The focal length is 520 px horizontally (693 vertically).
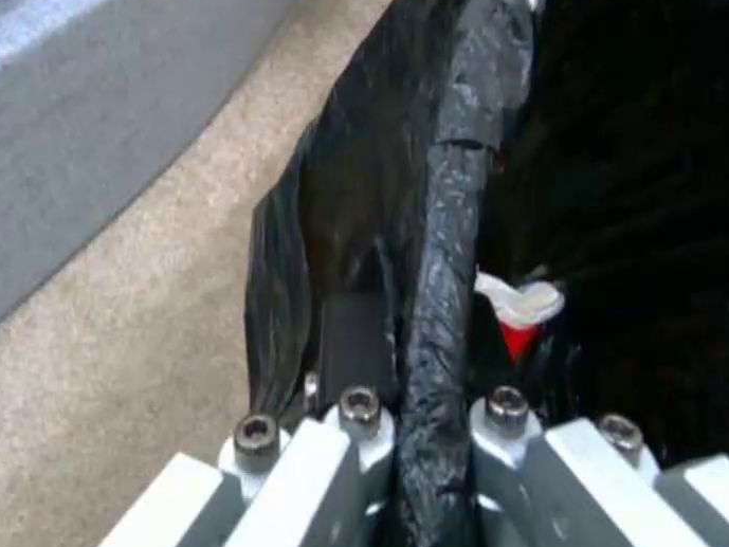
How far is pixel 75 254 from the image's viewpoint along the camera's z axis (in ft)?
1.59

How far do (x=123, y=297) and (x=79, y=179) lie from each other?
0.09 meters

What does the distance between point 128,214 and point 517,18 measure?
19.03 inches

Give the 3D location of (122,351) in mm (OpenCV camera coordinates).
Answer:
(-214, 52, 449)

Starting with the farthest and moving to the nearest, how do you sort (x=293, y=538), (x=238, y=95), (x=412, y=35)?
(x=238, y=95) → (x=412, y=35) → (x=293, y=538)

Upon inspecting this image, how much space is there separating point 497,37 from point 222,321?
0.40m

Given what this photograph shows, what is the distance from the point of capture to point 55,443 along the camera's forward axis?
0.40 m

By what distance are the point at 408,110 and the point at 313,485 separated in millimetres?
81

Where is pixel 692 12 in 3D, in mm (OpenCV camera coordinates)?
(112, -67, 179)

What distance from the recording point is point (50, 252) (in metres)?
0.46

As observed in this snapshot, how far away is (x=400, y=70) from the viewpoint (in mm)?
139

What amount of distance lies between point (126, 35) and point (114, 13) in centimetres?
1.9

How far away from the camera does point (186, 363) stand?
0.45 metres

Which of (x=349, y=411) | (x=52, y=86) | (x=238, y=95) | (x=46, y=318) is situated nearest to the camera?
(x=349, y=411)

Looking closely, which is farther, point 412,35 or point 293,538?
point 412,35

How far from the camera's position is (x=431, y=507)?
0.09 metres

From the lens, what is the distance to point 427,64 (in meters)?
0.13

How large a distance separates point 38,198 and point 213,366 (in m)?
0.18

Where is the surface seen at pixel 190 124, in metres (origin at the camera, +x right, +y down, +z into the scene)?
(-0.188, -0.121, 0.554)

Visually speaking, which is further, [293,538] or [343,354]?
[343,354]

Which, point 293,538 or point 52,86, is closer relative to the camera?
point 293,538

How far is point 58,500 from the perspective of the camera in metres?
0.38

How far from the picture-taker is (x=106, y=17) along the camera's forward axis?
40.9 centimetres
